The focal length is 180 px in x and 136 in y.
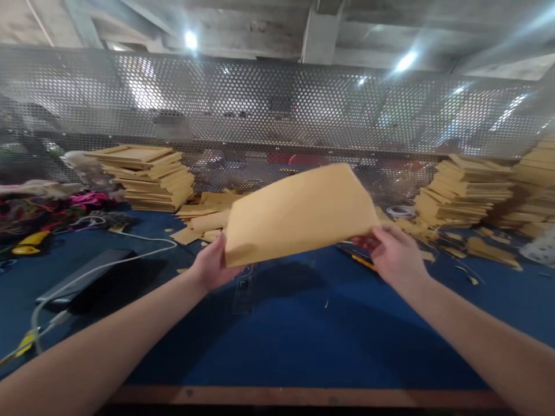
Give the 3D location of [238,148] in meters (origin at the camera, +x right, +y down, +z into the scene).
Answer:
(-0.121, -0.246, 0.564)

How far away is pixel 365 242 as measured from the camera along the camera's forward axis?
1.026ft

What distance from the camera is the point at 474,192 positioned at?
479 mm

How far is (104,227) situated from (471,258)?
3.196ft

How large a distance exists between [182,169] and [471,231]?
0.967 m

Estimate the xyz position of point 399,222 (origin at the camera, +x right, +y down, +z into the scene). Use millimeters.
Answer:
(417, 67, 596)

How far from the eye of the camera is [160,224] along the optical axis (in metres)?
0.533

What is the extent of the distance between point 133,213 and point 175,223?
151mm

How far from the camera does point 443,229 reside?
562 mm

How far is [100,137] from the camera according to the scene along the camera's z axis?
0.563m

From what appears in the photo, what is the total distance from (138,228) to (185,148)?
13.32 inches

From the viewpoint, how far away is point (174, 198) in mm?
551

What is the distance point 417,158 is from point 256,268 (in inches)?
24.85

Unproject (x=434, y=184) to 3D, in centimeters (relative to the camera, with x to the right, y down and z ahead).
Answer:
(53.9, -10.5, 59.3)

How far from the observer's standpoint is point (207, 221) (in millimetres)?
505

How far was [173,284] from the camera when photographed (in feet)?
0.864

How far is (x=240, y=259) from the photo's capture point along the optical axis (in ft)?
0.950
